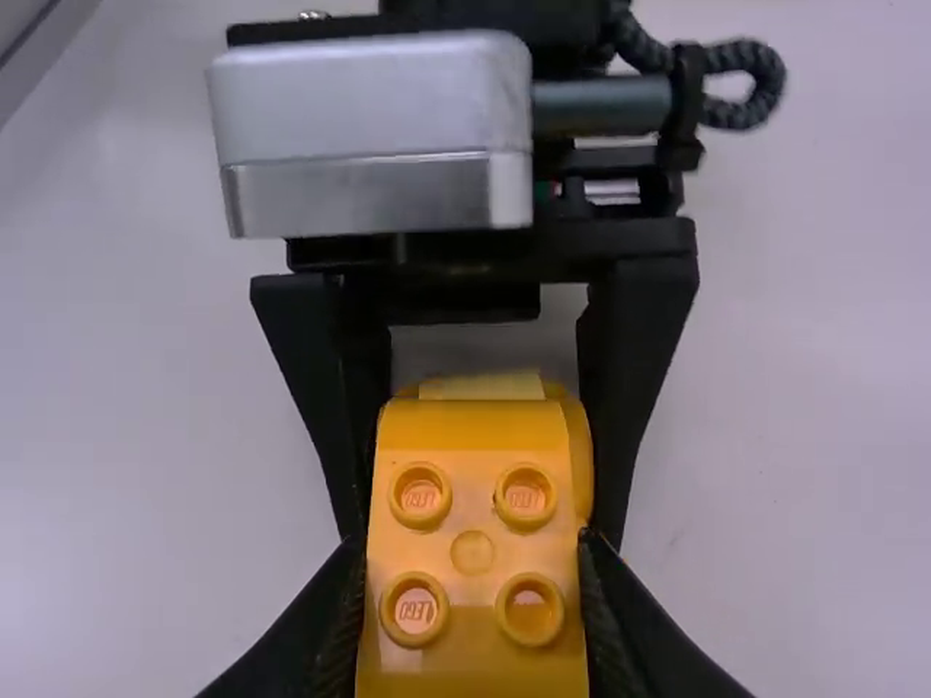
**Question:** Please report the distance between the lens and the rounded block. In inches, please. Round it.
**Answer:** Estimated at 3 in.

